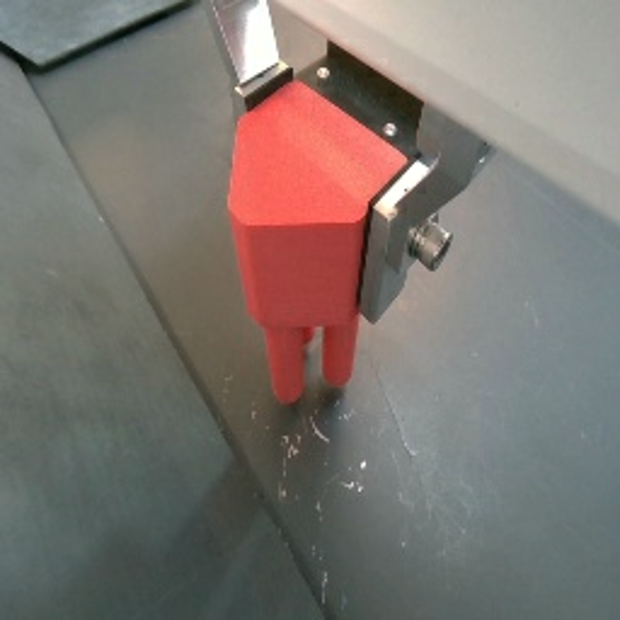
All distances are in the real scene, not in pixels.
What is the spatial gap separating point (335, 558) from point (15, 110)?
1.024 feet

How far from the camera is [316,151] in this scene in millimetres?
120

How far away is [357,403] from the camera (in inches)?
7.94

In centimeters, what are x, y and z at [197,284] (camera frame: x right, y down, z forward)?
(-6.6, -1.2, 23.7)

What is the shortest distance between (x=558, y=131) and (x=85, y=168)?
0.311 metres

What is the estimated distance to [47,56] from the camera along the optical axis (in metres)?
0.339

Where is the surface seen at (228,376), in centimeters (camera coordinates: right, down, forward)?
(-4.1, 2.8, 21.0)

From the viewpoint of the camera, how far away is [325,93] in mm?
311

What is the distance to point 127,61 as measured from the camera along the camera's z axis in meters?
0.349

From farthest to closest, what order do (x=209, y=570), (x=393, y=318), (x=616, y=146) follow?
1. (x=393, y=318)
2. (x=209, y=570)
3. (x=616, y=146)

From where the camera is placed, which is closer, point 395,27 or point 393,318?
point 395,27

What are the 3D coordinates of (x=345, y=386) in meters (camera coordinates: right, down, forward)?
(0.023, 0.031, 0.206)

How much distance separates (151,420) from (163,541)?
0.043 meters

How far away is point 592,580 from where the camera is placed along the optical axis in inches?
6.48

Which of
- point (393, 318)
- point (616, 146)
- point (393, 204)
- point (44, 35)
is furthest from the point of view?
point (44, 35)

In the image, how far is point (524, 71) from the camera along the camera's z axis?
0.206 ft

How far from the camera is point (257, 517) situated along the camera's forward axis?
0.533 feet

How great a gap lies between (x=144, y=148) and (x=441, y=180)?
0.857 ft

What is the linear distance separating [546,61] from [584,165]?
0.014 m

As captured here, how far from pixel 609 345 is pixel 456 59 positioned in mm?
212

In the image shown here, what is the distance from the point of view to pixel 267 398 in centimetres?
20.4

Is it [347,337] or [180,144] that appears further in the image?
[180,144]

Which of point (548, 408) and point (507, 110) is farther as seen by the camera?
point (548, 408)
